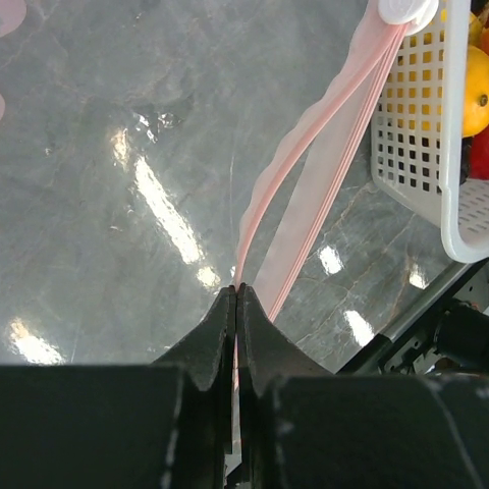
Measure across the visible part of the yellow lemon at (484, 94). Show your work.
True span ≈ 4.6 cm
Opposite edges: (482, 130), (487, 55)
Apparent span = sqrt((487 - 482)^2 + (130 - 55)^2) = 75 px
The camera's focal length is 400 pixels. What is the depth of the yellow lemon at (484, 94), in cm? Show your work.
Distance from the camera = focal length * true span / apparent span = 400 * 4.6 / 75 = 24.5 cm
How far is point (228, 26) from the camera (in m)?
0.254
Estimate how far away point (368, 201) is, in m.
0.359
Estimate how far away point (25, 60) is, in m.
0.206
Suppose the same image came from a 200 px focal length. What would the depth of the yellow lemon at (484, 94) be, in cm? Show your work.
Distance from the camera = focal length * true span / apparent span = 200 * 4.6 / 75 = 12.3 cm
